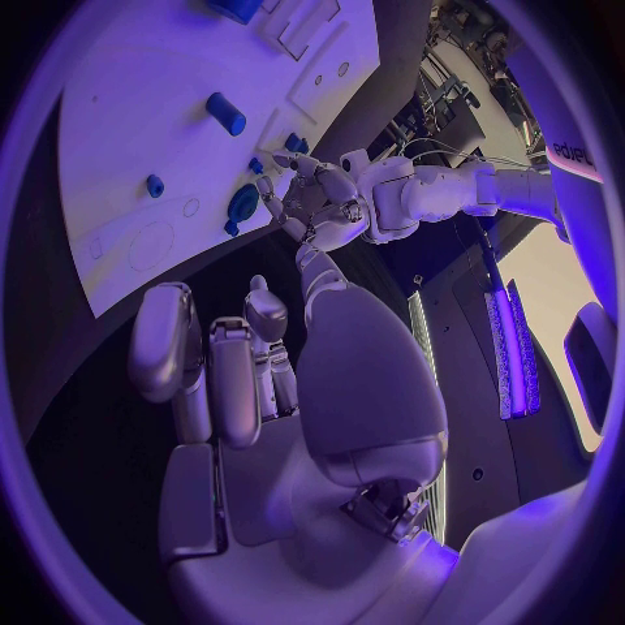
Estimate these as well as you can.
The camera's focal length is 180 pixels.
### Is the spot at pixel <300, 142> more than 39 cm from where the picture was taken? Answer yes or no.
No.

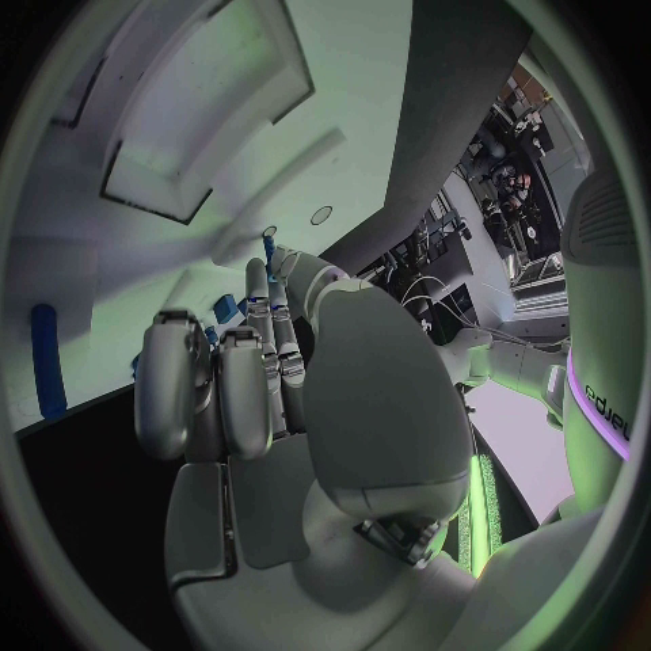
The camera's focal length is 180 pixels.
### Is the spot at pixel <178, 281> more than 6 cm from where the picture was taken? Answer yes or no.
Yes.

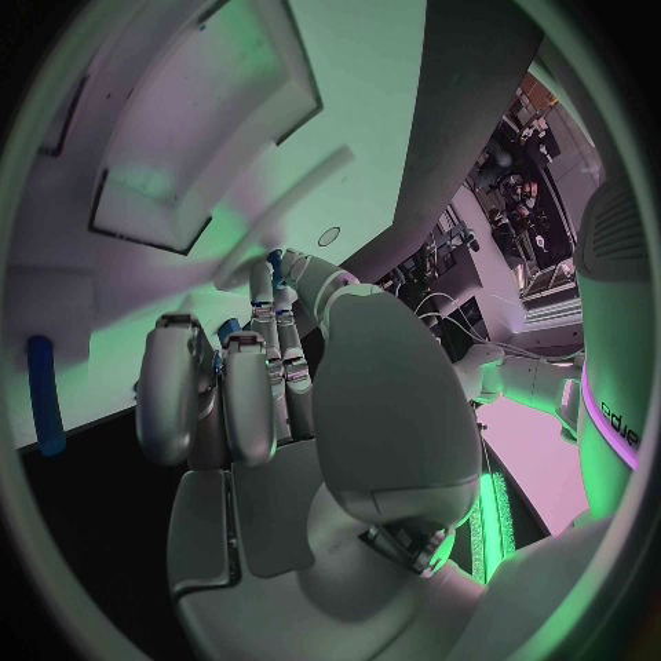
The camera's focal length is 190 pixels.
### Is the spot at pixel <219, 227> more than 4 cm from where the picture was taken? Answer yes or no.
Yes.

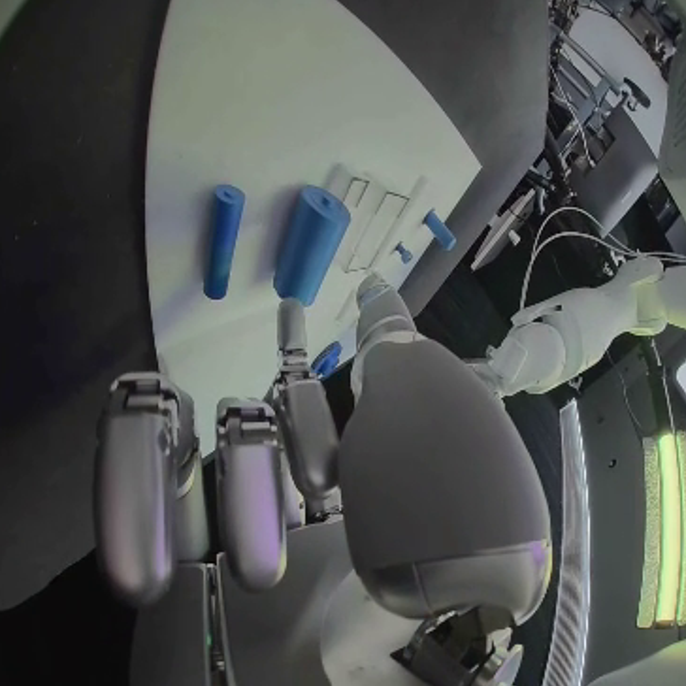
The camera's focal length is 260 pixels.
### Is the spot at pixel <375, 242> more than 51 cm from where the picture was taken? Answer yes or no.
No.

